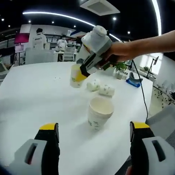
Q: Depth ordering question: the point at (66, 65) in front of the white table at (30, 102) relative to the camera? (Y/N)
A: N.
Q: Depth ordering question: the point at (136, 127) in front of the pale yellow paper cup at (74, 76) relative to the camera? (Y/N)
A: Y.
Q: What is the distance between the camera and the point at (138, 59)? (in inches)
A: That's 168.4 in.
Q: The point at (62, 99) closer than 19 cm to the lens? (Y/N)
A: N.
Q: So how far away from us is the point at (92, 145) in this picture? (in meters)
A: That's 0.187 m.
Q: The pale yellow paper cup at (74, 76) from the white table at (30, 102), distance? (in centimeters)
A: My estimate is 24.4 cm.
